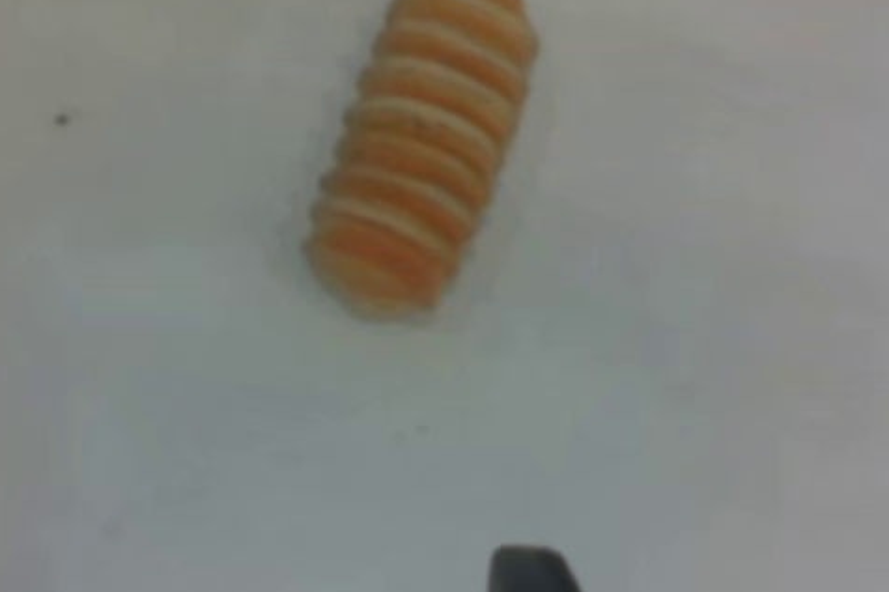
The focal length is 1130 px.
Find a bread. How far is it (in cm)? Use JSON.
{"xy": [443, 88], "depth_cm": 42.8}
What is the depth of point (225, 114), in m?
0.469
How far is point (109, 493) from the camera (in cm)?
41.5
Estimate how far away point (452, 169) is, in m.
0.417
